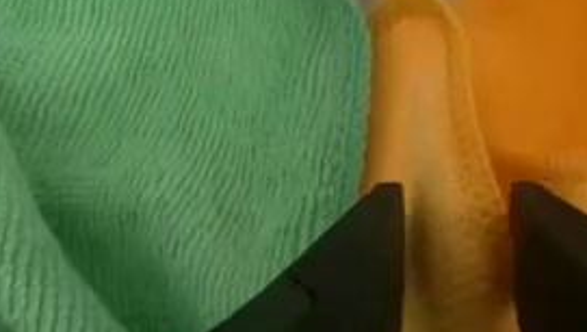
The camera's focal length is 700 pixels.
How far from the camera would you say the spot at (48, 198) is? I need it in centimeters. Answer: 14.2
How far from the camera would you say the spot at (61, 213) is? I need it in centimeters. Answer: 14.2
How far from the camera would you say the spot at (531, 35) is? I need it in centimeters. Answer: 15.2
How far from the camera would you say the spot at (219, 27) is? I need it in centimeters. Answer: 16.2
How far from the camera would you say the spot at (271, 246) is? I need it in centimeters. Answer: 14.8
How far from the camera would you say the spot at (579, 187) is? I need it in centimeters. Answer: 13.2
